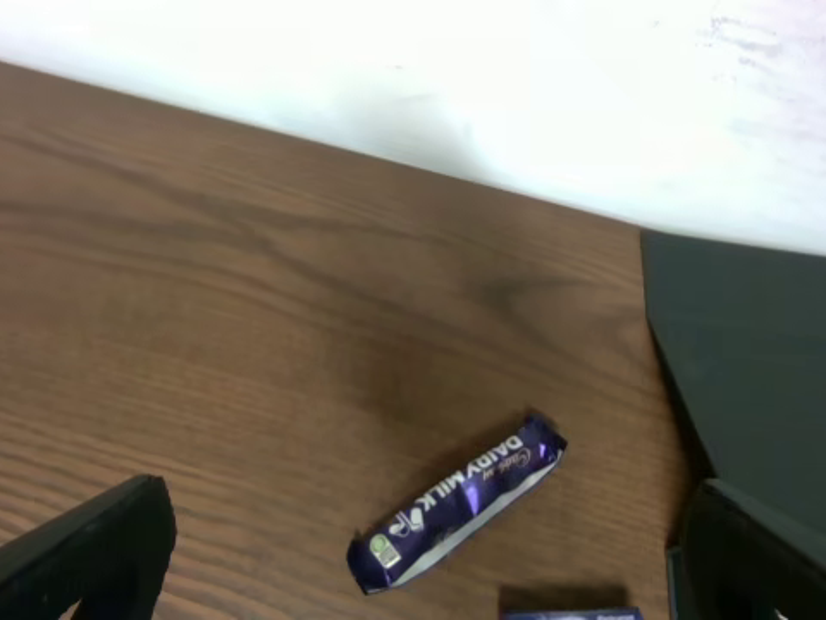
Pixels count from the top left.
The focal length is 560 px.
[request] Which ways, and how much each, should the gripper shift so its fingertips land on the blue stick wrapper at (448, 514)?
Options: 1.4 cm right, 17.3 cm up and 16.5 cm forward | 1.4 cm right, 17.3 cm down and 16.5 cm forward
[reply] 1.4 cm right, 17.3 cm down and 16.5 cm forward
